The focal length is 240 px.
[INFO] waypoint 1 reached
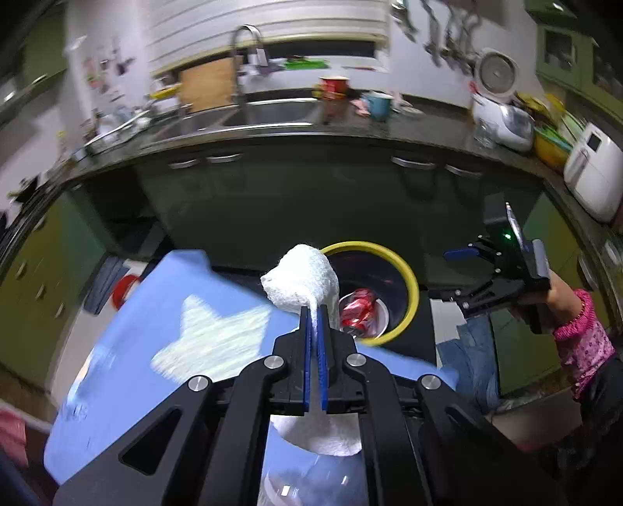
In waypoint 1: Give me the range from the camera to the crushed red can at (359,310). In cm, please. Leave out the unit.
55.3
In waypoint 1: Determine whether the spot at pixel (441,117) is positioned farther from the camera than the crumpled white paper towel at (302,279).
Yes.
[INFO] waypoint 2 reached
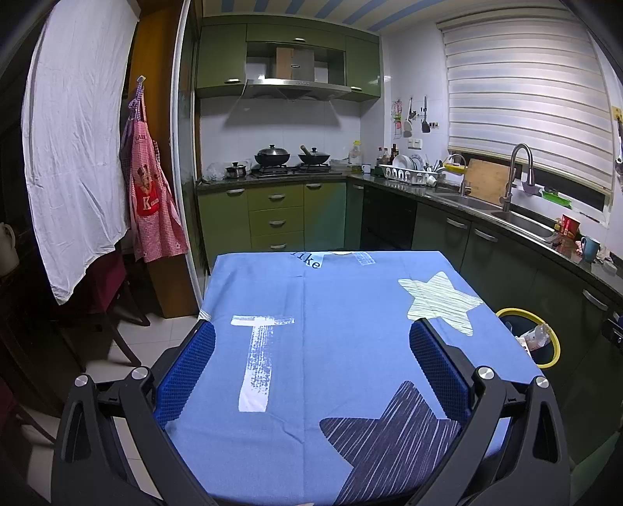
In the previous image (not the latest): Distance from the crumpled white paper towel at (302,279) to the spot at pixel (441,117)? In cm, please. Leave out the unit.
110.2
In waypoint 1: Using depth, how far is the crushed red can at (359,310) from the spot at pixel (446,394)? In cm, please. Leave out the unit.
50.9
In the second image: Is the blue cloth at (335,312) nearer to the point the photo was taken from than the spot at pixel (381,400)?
No.
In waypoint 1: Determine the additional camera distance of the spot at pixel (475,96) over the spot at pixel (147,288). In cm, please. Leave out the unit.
30.2
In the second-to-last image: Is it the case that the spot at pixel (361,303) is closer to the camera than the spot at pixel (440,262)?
Yes.
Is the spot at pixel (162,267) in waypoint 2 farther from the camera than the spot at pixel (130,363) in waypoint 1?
Yes.
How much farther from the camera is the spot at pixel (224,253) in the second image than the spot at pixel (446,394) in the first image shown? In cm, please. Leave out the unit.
193.0
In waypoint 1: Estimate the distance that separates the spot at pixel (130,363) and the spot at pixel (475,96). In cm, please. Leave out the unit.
143.5
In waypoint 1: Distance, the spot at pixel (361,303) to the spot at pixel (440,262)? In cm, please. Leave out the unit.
66.9
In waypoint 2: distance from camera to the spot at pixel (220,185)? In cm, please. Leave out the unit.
175.2
